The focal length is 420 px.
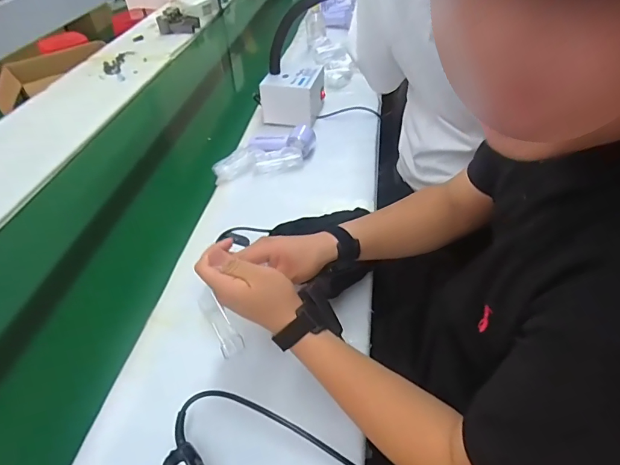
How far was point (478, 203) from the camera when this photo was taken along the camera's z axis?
0.612m

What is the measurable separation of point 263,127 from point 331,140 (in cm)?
18.6

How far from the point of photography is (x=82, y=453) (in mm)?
508

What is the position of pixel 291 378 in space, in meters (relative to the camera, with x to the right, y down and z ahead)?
(-0.025, 0.193, 0.558)

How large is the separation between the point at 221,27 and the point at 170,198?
4.134ft

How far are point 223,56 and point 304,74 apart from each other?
48.66 inches

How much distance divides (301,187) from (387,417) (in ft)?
1.828

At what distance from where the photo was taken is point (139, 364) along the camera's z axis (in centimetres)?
59.8

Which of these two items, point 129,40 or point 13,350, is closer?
point 13,350

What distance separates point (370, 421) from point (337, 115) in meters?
0.868

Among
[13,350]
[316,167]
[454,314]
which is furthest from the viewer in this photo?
[316,167]

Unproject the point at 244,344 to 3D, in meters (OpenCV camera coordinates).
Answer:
(-0.091, 0.157, 0.591)

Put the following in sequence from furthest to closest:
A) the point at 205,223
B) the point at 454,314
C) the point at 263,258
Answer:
the point at 205,223
the point at 263,258
the point at 454,314

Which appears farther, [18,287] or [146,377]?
[18,287]

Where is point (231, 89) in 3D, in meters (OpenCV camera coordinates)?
(-0.408, -0.739, 2.181)

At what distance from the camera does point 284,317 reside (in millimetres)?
456

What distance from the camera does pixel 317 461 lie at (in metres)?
0.485

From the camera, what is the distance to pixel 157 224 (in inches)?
42.57

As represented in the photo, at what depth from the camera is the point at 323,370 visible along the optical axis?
45.7 cm

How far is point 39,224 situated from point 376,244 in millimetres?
1208

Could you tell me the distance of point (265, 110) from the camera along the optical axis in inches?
42.32

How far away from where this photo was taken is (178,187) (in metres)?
1.179

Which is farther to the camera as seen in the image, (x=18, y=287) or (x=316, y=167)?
(x=18, y=287)
